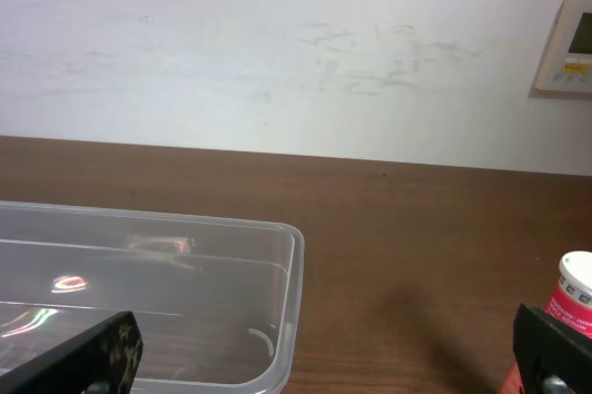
The gap from the gripper tips to the container at <65, 265> is around 27.7 cm.
